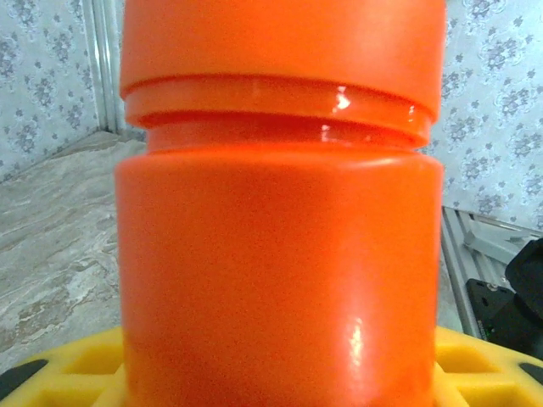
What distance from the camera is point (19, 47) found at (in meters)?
0.514

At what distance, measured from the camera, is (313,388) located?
0.048 metres

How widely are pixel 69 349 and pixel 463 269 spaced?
591 millimetres

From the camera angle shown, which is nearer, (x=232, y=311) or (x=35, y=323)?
(x=232, y=311)

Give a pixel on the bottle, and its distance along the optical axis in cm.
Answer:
(280, 255), 4.5 cm

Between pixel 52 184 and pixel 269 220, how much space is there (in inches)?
23.76

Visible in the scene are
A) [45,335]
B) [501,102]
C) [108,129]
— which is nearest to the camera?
[45,335]

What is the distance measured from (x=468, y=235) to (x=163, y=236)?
646mm

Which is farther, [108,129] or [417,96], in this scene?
[108,129]

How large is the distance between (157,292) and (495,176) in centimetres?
73.0

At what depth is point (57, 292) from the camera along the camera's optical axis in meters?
0.376

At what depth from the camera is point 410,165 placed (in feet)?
0.165

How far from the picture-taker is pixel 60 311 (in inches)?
14.10

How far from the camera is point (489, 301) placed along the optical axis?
0.472 meters

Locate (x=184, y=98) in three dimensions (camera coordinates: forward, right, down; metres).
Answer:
(0.048, -0.013, -0.015)

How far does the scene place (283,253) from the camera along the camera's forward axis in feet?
0.149

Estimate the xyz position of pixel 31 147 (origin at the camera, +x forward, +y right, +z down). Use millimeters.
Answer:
(578, -428, -100)

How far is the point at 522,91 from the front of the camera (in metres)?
0.542
